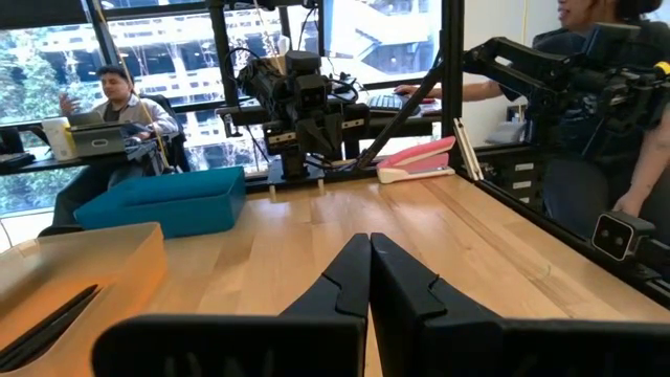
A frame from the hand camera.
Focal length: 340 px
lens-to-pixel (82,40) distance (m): 2.71
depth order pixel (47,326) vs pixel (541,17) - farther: pixel (541,17)
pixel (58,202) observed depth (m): 2.32
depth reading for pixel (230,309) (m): 0.39
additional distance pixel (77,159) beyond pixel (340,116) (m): 1.27
